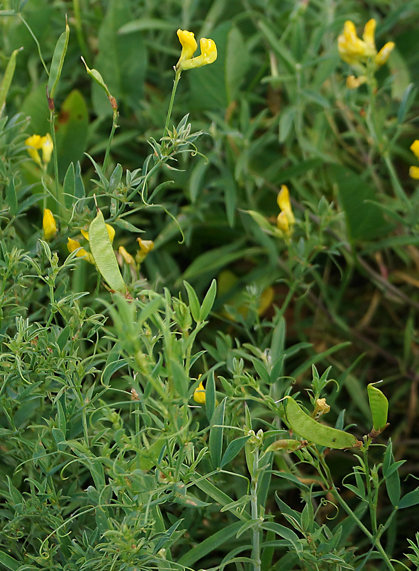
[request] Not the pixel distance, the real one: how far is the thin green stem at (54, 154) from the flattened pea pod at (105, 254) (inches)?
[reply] 2.3
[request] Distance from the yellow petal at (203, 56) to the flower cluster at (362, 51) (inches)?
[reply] 4.6
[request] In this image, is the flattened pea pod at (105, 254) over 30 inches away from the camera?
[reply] No.
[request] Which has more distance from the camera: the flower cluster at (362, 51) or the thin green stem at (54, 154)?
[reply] flower cluster
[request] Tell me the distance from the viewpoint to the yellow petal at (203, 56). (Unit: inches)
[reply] 11.9
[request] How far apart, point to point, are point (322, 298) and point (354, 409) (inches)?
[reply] 2.4
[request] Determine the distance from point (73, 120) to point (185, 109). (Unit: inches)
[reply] 2.4
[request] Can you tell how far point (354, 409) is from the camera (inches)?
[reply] 16.4
